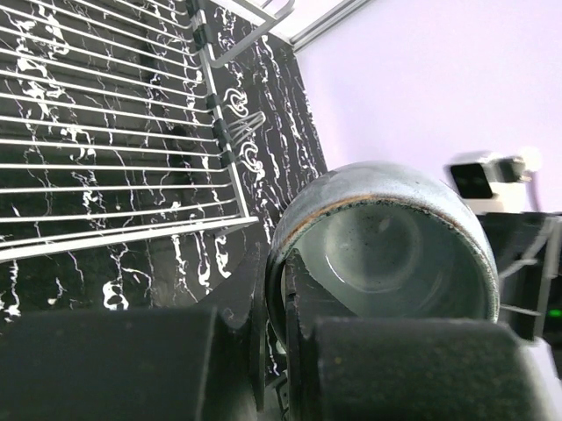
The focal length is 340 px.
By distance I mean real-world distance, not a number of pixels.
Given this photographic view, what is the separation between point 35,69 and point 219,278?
1.118 ft

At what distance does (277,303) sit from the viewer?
0.131 metres

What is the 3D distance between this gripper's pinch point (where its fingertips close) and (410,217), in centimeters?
6.3

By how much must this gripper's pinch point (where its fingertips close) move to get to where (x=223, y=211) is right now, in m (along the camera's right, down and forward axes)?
(-0.092, -0.022, 0.397)

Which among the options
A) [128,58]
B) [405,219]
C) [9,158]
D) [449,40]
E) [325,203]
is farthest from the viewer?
[449,40]

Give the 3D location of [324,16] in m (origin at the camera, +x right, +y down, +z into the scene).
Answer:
(0.106, -0.499, 0.857)

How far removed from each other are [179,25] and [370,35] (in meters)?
0.460

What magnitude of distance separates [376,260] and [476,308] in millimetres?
48

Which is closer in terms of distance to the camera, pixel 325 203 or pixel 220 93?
pixel 325 203

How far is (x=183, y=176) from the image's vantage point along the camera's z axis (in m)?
0.503

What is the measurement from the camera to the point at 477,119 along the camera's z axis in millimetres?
687

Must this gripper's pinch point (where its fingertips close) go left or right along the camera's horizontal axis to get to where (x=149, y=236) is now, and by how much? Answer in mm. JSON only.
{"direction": "left", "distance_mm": 126}

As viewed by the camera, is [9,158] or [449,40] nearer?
[9,158]

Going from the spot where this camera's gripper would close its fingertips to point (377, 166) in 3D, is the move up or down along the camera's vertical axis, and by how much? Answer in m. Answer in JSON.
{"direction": "up", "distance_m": 0.038}

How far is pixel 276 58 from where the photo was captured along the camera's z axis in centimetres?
80.4

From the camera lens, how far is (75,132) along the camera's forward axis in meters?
0.399

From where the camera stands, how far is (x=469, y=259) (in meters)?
0.133

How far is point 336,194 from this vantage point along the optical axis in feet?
0.404

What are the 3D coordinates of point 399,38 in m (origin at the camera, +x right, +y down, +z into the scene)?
(0.264, -0.397, 0.766)

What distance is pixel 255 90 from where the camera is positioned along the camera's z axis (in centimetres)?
70.4

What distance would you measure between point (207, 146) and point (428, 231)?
0.461m

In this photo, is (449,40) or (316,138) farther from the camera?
(316,138)

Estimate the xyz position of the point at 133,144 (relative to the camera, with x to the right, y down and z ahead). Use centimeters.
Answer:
(-19.8, -9.3, 45.4)

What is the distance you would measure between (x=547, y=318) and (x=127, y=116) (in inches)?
19.84

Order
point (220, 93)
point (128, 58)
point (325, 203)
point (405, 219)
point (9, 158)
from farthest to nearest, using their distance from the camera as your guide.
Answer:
1. point (220, 93)
2. point (128, 58)
3. point (9, 158)
4. point (405, 219)
5. point (325, 203)

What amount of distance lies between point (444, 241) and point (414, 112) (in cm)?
69.4

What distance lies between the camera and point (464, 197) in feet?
1.094
